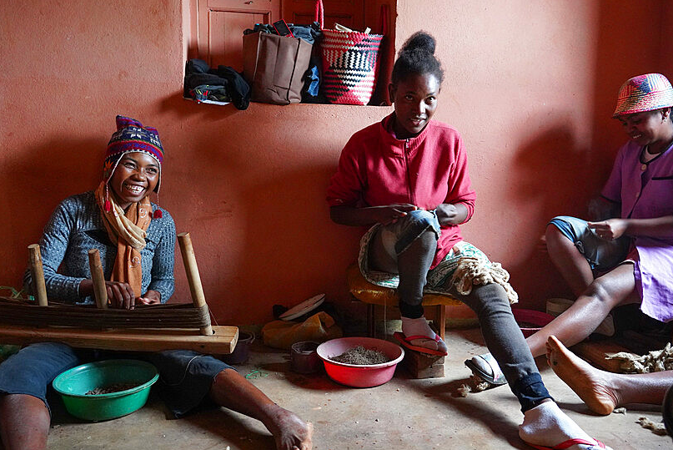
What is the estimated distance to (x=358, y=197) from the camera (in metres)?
2.73

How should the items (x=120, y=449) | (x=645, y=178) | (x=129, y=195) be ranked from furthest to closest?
(x=645, y=178) > (x=129, y=195) > (x=120, y=449)

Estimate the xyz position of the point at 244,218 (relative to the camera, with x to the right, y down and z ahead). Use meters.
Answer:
(-0.51, -0.04, 2.94)

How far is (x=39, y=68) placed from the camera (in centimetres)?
261

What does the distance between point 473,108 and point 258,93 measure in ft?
4.13

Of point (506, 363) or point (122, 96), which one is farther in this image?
point (122, 96)

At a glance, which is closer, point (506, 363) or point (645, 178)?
point (506, 363)

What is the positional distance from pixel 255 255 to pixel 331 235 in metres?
0.45

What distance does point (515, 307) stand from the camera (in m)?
3.30

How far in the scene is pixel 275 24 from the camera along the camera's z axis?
2851 mm

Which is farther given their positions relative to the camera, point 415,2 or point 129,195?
point 415,2

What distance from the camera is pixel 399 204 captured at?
96.9 inches

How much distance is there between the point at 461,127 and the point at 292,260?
4.13ft

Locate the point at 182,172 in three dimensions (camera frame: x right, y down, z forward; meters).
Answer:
(-0.83, -0.28, 2.82)

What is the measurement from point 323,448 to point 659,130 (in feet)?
7.54

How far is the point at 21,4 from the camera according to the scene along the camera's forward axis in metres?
2.57

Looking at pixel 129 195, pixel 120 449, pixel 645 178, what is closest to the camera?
pixel 120 449

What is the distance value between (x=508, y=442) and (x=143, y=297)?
159cm

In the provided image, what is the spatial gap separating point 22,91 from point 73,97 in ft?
0.79

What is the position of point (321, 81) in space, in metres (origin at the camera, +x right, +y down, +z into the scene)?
(-0.09, -0.84, 3.06)

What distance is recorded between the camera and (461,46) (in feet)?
10.00

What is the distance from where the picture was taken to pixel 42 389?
6.12 feet

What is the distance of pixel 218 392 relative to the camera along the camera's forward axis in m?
2.03
